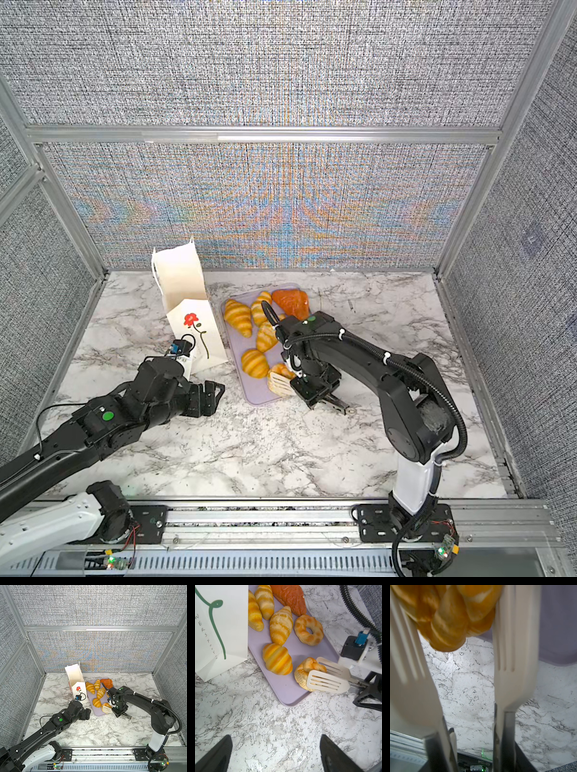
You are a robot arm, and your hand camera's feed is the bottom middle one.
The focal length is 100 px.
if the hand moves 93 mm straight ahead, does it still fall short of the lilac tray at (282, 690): yes
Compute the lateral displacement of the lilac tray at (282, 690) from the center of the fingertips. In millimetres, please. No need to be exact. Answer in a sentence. To line the gripper up with the lilac tray at (282, 690), it needs to move 23 mm right.
